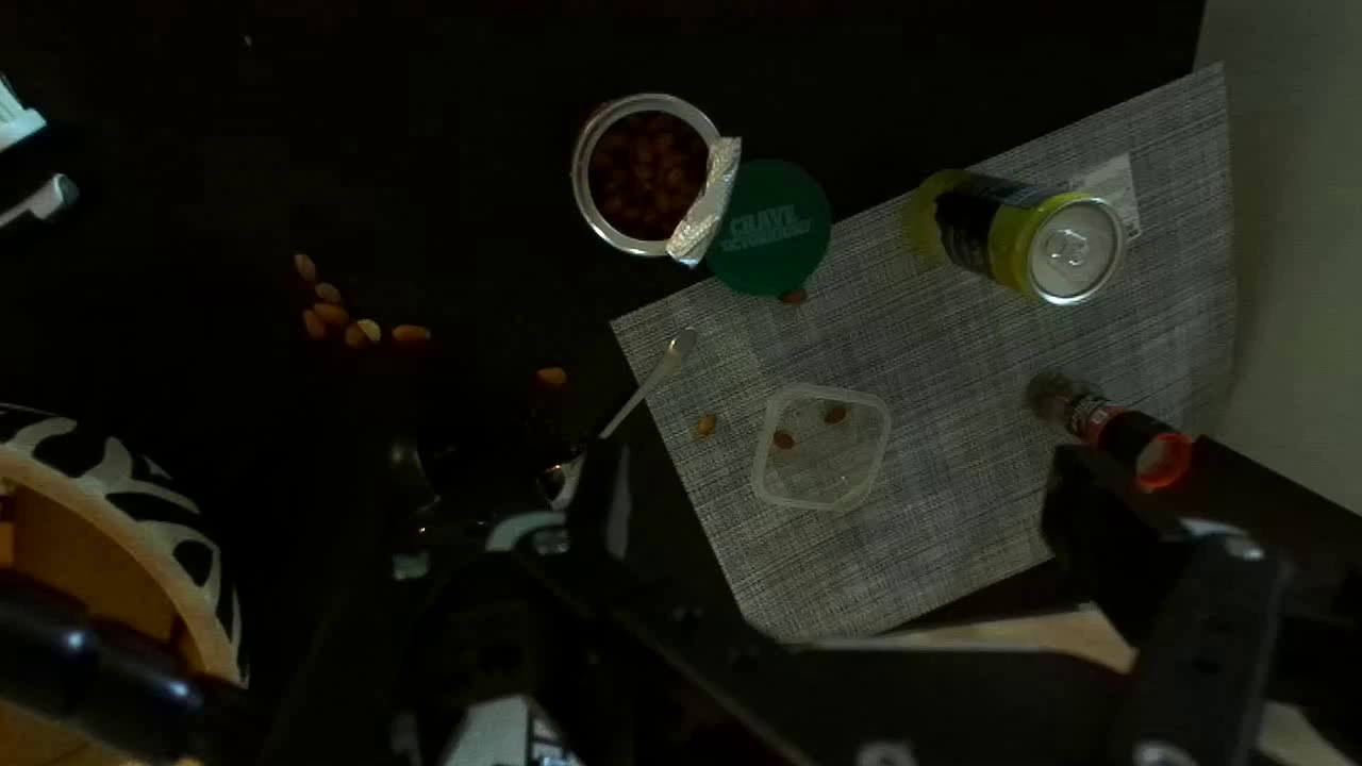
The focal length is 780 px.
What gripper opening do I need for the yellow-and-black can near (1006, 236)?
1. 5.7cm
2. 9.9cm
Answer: 1
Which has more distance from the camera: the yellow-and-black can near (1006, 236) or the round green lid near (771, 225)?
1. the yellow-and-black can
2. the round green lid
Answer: 2
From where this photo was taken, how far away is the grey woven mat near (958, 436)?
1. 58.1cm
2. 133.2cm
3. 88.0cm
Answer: 1
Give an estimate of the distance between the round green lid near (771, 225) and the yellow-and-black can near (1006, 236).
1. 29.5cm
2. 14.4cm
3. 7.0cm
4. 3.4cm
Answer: 2
